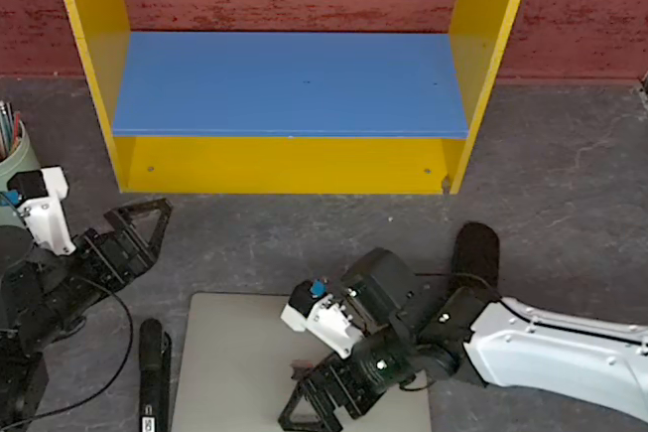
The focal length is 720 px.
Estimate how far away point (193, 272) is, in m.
1.005
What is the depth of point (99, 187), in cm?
109.0
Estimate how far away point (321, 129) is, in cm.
98.0
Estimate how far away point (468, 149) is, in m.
1.004
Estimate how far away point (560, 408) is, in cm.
88.4
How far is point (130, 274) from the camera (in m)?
0.680
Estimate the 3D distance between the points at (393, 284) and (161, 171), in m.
0.503
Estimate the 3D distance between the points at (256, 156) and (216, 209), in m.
0.111
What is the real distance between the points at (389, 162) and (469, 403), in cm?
37.3
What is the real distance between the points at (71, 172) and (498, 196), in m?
0.656
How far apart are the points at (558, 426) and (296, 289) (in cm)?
37.3
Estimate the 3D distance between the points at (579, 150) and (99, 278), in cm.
80.2
